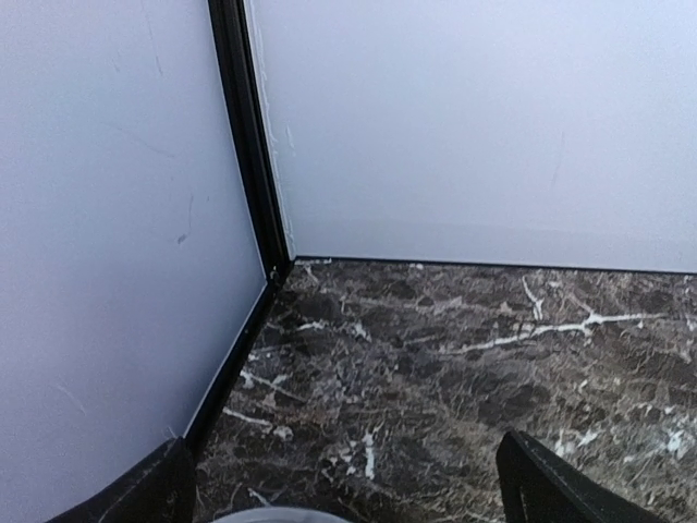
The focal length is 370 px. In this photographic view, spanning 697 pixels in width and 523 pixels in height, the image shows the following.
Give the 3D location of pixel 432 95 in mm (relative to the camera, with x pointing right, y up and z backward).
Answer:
(100, 179, -363)

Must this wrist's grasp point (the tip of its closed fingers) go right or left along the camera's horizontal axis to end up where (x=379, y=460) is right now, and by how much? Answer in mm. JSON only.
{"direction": "right", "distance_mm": 27}

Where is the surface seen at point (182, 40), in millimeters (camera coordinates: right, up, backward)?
(-150, 213, -294)

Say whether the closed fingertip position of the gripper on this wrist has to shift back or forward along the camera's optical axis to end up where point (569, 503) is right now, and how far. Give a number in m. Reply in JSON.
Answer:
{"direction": "back", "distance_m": 0.037}

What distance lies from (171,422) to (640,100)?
59.3cm

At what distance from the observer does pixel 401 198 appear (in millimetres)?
438

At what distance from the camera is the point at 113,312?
24.2 cm

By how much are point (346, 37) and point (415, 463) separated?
1.317 feet

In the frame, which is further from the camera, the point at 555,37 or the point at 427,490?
the point at 555,37

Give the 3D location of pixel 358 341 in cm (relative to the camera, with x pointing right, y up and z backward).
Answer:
(1.9, -7.5, -35.4)

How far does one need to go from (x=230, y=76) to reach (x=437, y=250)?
12.77 inches

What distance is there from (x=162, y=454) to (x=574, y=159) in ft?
1.49

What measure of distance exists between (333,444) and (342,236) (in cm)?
28.1

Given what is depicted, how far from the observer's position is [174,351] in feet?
1.02

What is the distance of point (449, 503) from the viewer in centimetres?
21.3

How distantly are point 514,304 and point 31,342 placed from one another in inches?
16.63

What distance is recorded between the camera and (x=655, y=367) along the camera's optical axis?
0.26m

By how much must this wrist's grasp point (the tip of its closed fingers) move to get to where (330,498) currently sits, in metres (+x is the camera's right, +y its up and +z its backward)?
(-0.009, -0.111, -0.135)

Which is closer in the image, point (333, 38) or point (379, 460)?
point (379, 460)

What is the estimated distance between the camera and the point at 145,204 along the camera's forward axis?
0.28 metres

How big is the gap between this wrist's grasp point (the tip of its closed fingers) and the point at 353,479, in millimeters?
178

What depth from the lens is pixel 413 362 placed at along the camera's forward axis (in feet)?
1.07

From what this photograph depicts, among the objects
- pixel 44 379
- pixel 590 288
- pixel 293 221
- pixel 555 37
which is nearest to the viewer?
pixel 44 379

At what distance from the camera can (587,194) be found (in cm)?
37.6

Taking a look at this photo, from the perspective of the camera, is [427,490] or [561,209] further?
[561,209]

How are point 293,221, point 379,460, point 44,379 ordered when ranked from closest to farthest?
point 44,379 < point 379,460 < point 293,221

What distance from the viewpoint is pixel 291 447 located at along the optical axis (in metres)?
0.27
